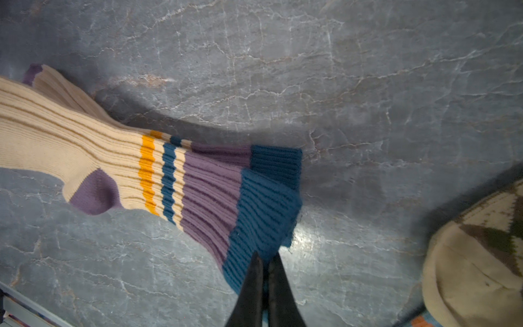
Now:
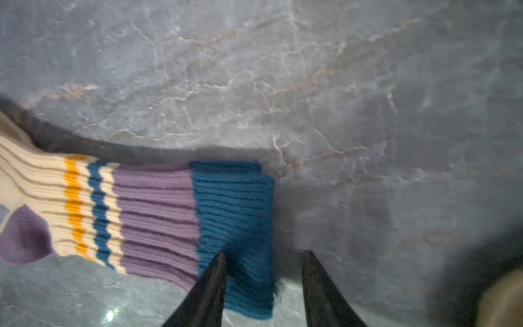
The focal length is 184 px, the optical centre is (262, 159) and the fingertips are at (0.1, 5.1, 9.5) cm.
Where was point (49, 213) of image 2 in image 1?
[122, 176]
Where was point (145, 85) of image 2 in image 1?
[216, 84]
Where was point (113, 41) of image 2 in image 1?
[194, 49]
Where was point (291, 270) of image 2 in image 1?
[312, 224]
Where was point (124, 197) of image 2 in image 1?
[190, 174]
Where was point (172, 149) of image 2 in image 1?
[231, 132]
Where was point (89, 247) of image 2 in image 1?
[157, 205]
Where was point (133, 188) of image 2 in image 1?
[199, 169]
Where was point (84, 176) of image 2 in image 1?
[158, 152]
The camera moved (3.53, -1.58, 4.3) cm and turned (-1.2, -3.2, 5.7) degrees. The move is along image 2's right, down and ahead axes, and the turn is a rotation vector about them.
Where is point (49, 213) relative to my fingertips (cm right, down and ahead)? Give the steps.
Same point in image 1: (122, 176)
Lens distortion: small
Without the rotation = (122, 176) rotated by (1.2, 3.2, -5.7) degrees = (140, 184)
Parallax in x = 140 - 49 = 91 px
Pixels from centre = 140 - 262 = -122 px
Depth = (focal length · move right - pixels from centre · move ahead) / parallax = (184 · 3.53 - (-122) · 4.3) / 91 = (649.52 - (-524.6)) / 91 = 1174.12 / 91 = 12.9 cm
Right of the camera ≈ -15.0 cm
Down from the camera ≈ 3.6 cm
Offset = (right, down, depth) - fingertips = (-15.0, 3.6, 12.9) - (0.1, 5.1, 9.5) = (-15.1, -1.5, 3.4) cm
Is that point where the fingertips would close? no
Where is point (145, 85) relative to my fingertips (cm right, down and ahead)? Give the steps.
Same point in image 1: (216, 84)
Lens distortion: small
Without the rotation = (216, 84) rotated by (1.2, 3.2, -5.7) degrees = (219, 85)
Parallax in x = 219 - 145 = 74 px
Pixels from centre = 219 - 262 = -43 px
Depth = (focal length · move right - pixels from centre · move ahead) / parallax = (184 · 3.53 - (-43) · 4.3) / 74 = (649.52 - (-184.9)) / 74 = 834.42 / 74 = 11.3 cm
Right of the camera ≈ -7.3 cm
Down from the camera ≈ -4.2 cm
Offset = (right, down, depth) - fingertips = (-7.3, -4.2, 11.3) - (0.1, 5.1, 9.5) = (-7.4, -9.3, 1.8) cm
Is that point where the fingertips would close? no
